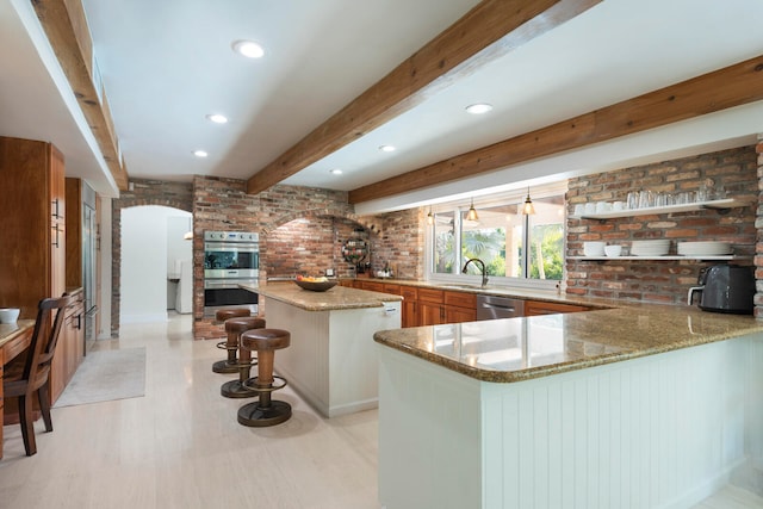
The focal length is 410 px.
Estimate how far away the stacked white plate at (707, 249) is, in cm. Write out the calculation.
Endpoints: (676, 248), (731, 248)
Physical size ≈ 39.0 cm
Size in pixels = 731 - 676 = 55 px
Depth = focal length × physical size / size in pixels = 410 × 39.0 / 55 = 290.7 cm
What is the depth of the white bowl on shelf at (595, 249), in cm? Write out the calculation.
Endpoints: (582, 245), (606, 245)
Physical size ≈ 22.0 cm
Size in pixels = 606 - 582 = 24 px
Depth = focal length × physical size / size in pixels = 410 × 22.0 / 24 = 375.8 cm
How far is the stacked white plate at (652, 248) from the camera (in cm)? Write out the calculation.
Endpoints: (630, 248), (670, 247)
Physical size ≈ 31.6 cm
Size in pixels = √((670 - 630)² + (248 - 247)²) = 40 px
Depth = focal length × physical size / size in pixels = 410 × 31.6 / 40 = 323.9 cm
